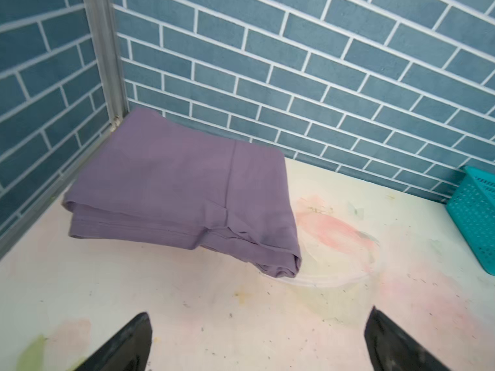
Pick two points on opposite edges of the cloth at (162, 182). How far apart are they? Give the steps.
Physical span ≈ 31.5 cm
Edges: (84, 167), (290, 208)
Span in the image = √((290 − 84)² + (208 − 167)²) = 210 px
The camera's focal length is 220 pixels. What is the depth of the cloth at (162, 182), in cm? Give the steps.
Distance = focal length × physical span ÷ span in the image = 220 × 31.5 ÷ 210 = 33.0 cm
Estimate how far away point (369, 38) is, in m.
0.373
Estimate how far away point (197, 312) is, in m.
0.269
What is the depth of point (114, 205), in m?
0.287
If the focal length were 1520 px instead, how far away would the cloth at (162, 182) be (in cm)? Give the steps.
Distance = focal length × physical span ÷ span in the image = 1520 × 31.5 ÷ 210 = 228.0 cm
